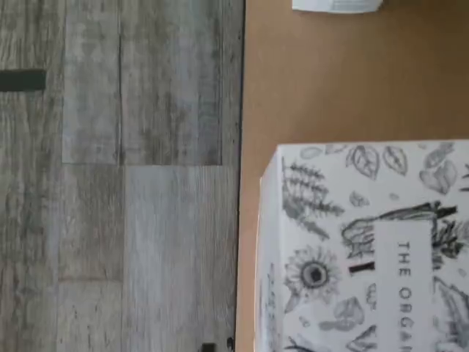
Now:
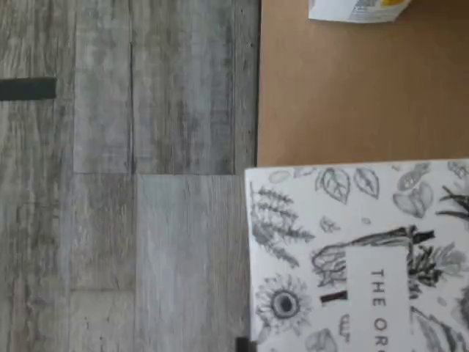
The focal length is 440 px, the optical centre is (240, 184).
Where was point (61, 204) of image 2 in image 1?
[49, 195]
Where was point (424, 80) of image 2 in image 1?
[406, 70]
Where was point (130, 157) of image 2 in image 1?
[118, 148]
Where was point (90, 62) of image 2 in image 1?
[79, 54]
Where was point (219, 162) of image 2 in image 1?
[206, 153]
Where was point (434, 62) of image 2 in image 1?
[416, 53]
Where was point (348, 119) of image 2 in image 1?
[330, 109]
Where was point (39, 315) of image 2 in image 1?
[28, 304]
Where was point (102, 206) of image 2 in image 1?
[91, 196]
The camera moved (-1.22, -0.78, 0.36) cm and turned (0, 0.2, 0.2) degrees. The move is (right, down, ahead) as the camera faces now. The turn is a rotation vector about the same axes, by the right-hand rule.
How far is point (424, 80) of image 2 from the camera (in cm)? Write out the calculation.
In image 1: (406, 70)
Lens distortion: small
Corrected for the turn = (406, 70) rotated by (0, -0.2, -0.2) degrees = (404, 70)
Disparity in x = 404 − 424 = -20 px
Pixels from centre = 404 − 240 = 164 px
Depth = (focal length × move right − pixels from centre × move ahead) / disparity = (440 × (-1.22) − 164 × 0.36) / (-20) = (-536.8 − 59.04) / (-20) = -595.84 / (-20) = 29.8 cm
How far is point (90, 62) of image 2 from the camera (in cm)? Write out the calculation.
In image 1: (79, 54)
Lens distortion: small
Corrected for the turn = (79, 54) rotated by (0, -0.2, -0.2) degrees = (77, 54)
Disparity in x = 77 − 90 = -13 px
Pixels from centre = 77 − 240 = -163 px
Depth = (focal length × move right − pixels from centre × move ahead) / disparity = (440 × (-1.22) − (-163) × 0.36) / (-13) = (-536.8 − (-58.68)) / (-13) = -478.12 / (-13) = 36.8 cm
